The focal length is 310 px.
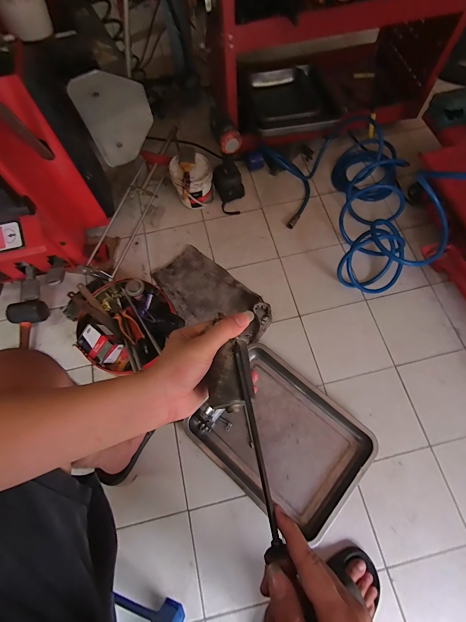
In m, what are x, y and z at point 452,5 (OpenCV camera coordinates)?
(0.562, -0.782, 0.790)

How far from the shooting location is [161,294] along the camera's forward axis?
870 mm

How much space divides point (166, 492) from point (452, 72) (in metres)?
1.85

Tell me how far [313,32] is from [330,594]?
108.8 cm

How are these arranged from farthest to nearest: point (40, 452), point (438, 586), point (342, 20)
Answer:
point (342, 20) > point (438, 586) > point (40, 452)

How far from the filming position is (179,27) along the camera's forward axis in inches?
40.11

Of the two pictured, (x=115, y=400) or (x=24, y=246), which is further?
(x=24, y=246)

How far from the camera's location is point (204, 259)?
0.94m

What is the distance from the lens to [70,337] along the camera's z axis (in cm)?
88.0

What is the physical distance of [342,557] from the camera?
645 millimetres

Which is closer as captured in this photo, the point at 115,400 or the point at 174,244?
the point at 115,400

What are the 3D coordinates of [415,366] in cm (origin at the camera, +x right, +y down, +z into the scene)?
(48.1, 14.6, 81.0)

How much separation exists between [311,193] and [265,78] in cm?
47.5

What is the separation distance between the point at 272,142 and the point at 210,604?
1.28 m

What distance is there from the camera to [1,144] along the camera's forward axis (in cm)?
63.7

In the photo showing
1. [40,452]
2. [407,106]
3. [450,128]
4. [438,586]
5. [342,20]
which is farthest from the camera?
[407,106]

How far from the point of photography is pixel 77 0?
91.4 centimetres

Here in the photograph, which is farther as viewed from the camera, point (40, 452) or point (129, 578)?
point (129, 578)

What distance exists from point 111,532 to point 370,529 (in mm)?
554

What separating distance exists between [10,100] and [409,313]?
1061 mm

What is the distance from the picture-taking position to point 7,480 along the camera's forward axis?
0.920 ft

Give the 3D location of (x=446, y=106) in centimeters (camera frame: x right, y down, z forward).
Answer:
(59.1, -56.6, 85.4)

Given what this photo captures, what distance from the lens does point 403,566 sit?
0.66 m
